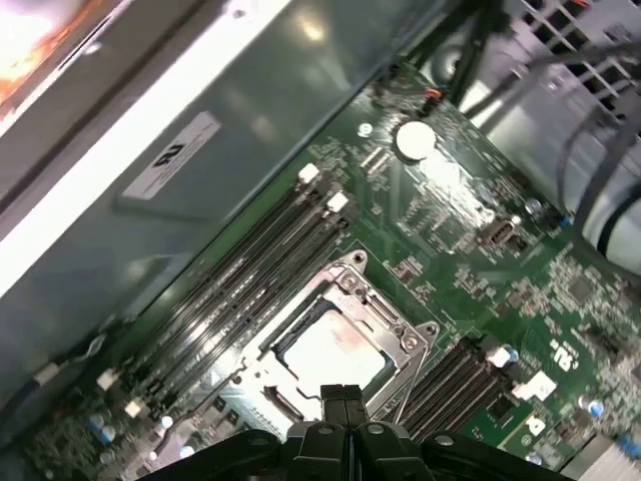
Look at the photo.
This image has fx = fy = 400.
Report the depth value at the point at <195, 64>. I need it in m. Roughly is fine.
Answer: approximately 0.07 m
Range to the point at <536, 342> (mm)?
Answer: approximately 218 mm
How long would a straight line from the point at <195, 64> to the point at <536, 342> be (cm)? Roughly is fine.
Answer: approximately 22 cm
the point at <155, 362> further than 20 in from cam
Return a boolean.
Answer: false
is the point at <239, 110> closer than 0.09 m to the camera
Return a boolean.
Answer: false
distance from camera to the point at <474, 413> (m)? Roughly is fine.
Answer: approximately 0.21 m
